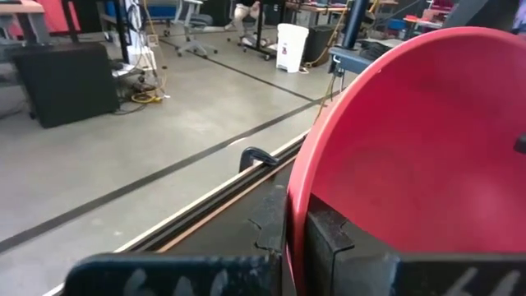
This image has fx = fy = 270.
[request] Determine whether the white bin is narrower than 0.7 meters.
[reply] yes
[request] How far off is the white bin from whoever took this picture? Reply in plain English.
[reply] The estimated depth of the white bin from the camera is 3.99 meters.
